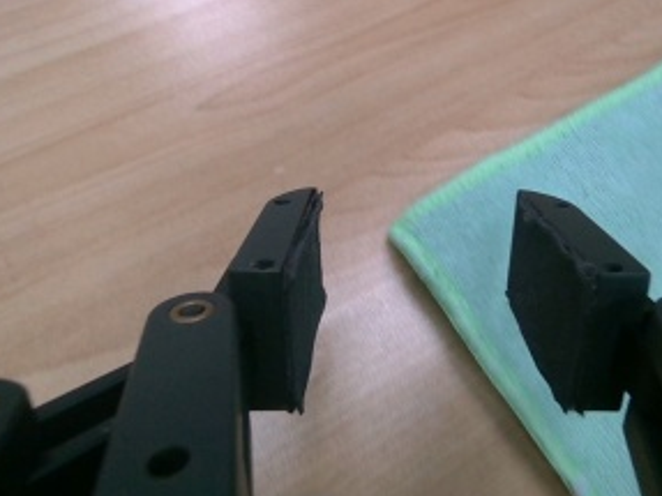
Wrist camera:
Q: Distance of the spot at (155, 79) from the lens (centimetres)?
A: 18.0
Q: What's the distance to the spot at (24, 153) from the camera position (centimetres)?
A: 16.7
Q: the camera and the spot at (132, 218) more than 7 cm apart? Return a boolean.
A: true
